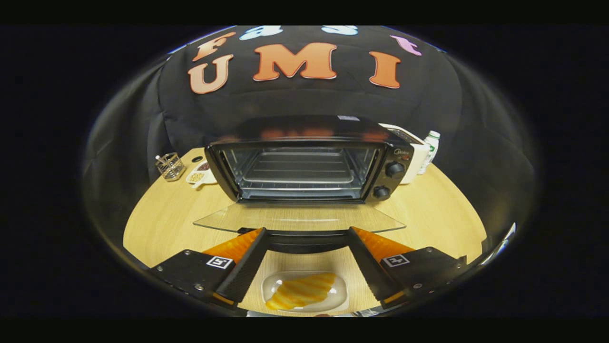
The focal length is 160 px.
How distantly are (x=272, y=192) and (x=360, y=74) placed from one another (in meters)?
0.752

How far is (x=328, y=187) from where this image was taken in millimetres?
332

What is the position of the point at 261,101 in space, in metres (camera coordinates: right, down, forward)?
(-0.245, -0.459, 0.698)

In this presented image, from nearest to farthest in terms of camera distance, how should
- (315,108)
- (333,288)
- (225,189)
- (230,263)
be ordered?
(230,263), (333,288), (225,189), (315,108)

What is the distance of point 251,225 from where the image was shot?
0.320 meters

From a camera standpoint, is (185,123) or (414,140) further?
(185,123)

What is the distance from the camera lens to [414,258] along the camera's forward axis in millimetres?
69

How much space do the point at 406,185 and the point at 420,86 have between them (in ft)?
2.417

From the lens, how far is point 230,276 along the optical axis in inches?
2.52

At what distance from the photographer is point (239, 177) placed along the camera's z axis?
328mm

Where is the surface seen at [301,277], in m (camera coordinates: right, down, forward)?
(-0.012, 0.195, 0.213)

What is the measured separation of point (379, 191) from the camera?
28.1 centimetres

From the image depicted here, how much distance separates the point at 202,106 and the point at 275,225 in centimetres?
90.6

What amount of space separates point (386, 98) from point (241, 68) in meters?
0.789

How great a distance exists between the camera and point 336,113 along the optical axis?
74.8cm

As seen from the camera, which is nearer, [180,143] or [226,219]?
[226,219]

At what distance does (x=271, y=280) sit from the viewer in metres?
0.208
